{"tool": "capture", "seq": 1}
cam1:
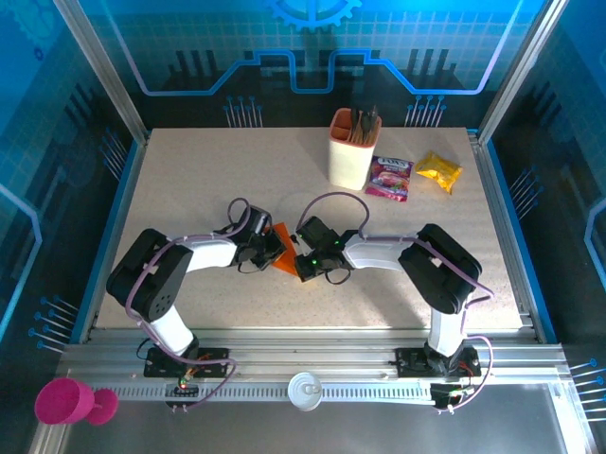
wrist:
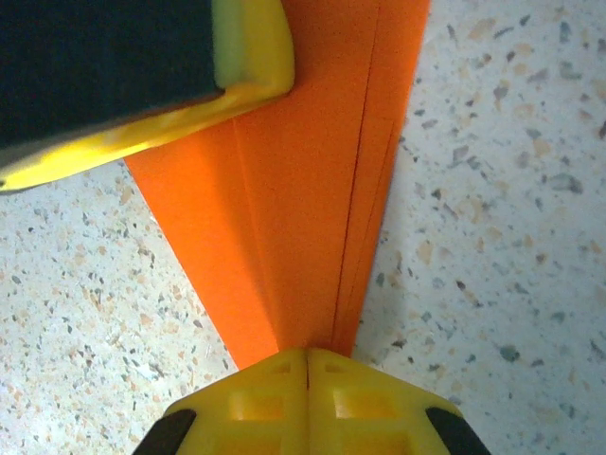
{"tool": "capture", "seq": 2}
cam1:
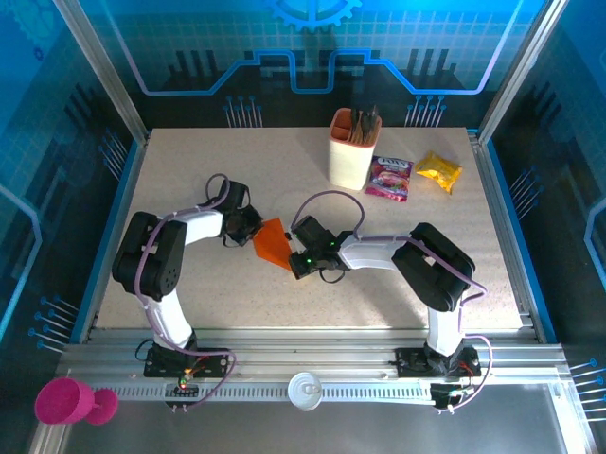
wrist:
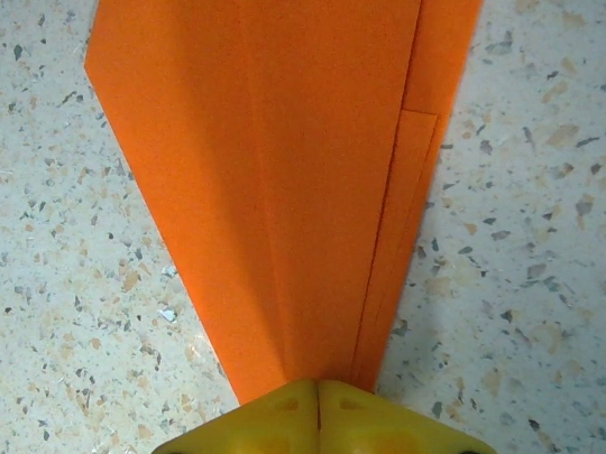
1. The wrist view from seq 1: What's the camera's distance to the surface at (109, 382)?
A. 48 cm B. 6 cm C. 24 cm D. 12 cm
D. 12 cm
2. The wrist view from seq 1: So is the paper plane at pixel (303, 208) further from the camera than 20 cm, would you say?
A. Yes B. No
B. No
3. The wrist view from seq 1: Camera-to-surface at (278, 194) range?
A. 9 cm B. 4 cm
A. 9 cm
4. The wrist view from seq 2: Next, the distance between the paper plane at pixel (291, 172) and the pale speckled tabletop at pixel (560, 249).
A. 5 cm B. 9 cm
A. 5 cm
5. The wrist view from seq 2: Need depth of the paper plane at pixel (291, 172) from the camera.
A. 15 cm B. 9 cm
B. 9 cm
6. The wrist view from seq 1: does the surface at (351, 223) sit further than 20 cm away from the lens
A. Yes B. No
B. No
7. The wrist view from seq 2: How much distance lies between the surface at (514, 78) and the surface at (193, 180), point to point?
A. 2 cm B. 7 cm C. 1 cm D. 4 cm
B. 7 cm
